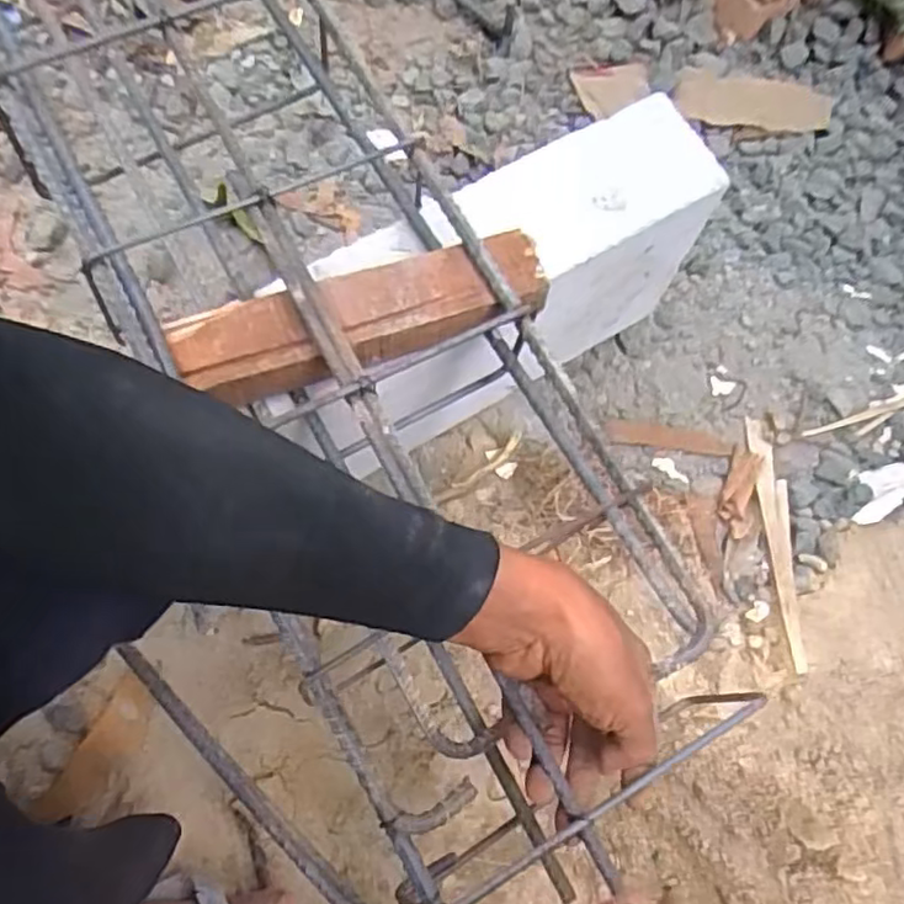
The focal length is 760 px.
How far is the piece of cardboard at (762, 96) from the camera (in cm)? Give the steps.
Edge pixels: (673, 93), (831, 116)
Actual size: about 18.7 cm
Size in pixels = sqrt((831 - 673)^2 + (116 - 93)^2) = 160 px
Distance from the camera = focal length * actual size / size in pixels = 760 * 18.7 / 160 = 88.8 cm
